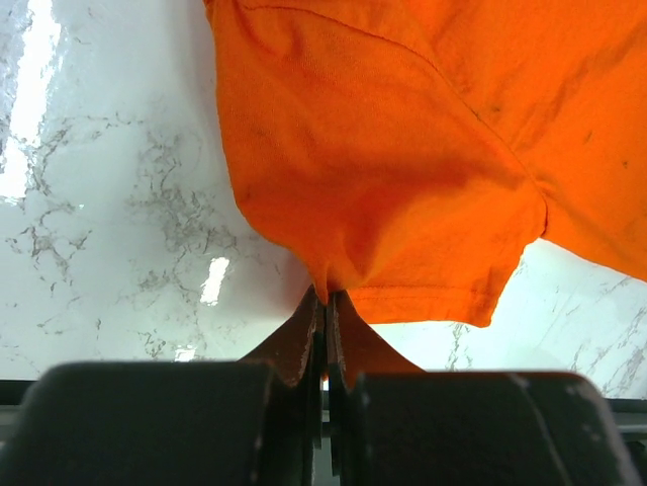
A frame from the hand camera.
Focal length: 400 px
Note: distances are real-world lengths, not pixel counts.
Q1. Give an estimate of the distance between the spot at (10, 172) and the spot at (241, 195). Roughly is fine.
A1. about 69 mm

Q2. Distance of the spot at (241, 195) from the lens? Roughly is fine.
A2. about 147 mm

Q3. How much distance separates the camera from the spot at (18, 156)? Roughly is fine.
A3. about 116 mm

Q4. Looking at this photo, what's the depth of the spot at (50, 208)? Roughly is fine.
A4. about 125 mm

